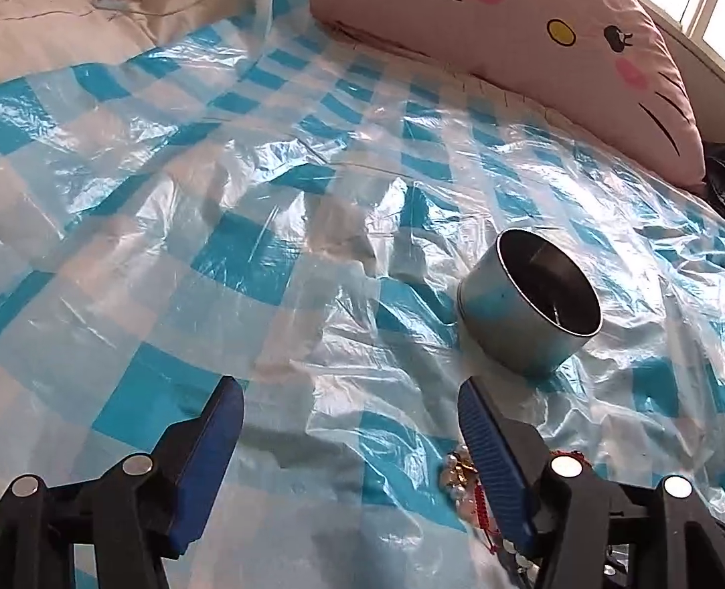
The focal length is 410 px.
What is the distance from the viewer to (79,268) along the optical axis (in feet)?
0.55

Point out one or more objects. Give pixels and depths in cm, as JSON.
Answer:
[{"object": "large pink cat-face cushion", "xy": [499, 18], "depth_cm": 69.1}]

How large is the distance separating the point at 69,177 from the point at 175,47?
270 mm

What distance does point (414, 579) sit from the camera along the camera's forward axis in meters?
0.12

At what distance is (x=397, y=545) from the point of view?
0.440 feet

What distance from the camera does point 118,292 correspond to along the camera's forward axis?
178mm

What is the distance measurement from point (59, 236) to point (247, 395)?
132mm

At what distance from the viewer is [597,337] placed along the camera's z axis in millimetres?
307

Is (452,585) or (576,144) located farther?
(576,144)

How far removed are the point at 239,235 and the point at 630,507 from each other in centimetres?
24.4

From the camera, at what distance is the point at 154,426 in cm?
15.0

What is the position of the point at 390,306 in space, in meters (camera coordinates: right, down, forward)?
(0.017, 0.007, 0.249)

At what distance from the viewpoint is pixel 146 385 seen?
16.3cm

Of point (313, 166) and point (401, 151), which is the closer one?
point (313, 166)

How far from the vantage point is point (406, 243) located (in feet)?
0.98

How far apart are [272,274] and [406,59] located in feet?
2.34

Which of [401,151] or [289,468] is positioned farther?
[401,151]

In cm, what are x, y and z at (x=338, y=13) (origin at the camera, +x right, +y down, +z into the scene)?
(-4.5, -57.9, 70.9)
